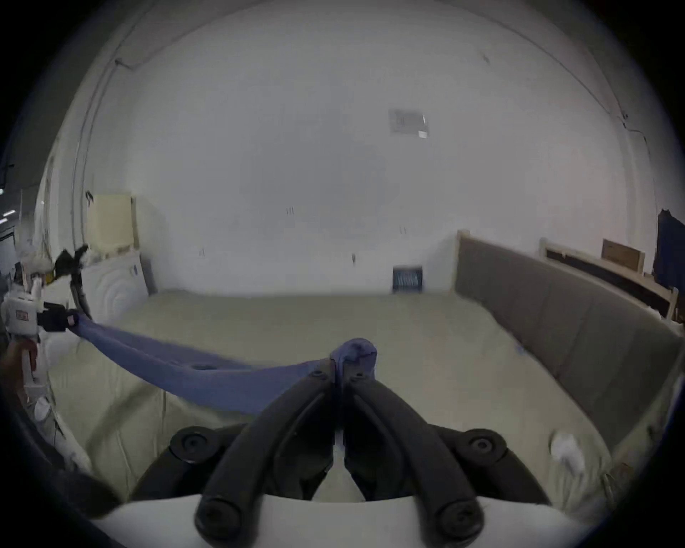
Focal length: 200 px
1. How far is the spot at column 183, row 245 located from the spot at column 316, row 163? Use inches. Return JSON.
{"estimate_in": 42.2}
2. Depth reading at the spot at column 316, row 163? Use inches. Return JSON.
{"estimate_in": 38.1}
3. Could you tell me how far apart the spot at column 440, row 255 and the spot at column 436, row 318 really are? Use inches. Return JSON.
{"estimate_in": 18.8}
